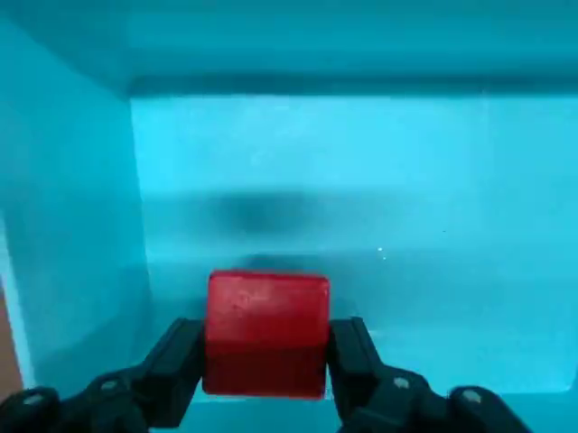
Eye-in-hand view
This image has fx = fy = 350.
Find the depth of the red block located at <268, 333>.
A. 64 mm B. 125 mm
B.

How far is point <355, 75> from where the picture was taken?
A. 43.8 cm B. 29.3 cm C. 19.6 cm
C.

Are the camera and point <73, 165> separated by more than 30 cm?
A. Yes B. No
B.

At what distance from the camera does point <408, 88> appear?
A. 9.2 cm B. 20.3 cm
B.

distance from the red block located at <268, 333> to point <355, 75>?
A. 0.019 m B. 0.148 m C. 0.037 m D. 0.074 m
B.

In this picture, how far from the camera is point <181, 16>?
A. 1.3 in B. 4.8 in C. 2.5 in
B.

